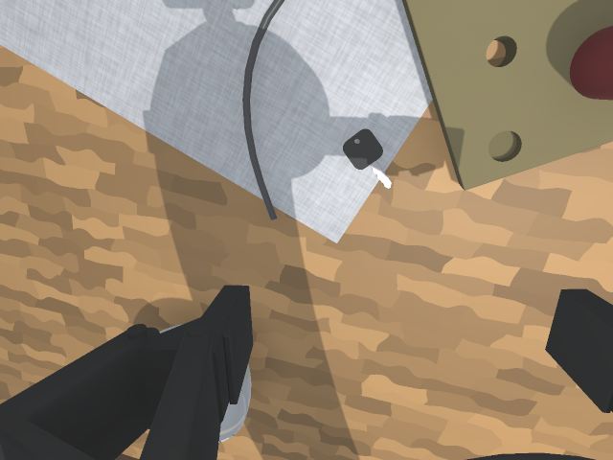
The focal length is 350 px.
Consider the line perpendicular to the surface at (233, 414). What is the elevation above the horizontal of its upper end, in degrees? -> 17°
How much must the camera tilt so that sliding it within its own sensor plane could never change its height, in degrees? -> 24°
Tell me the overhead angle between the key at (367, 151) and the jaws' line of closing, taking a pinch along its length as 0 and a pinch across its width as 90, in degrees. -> 52°
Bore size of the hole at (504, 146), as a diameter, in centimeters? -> 2.0 centimeters
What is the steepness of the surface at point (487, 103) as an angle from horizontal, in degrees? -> 0°
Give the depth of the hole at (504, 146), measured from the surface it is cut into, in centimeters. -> 1.0 centimeters
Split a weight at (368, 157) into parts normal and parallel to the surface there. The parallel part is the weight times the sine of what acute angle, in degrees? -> 1°
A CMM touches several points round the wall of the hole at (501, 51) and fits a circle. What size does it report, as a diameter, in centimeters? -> 1.7 centimeters
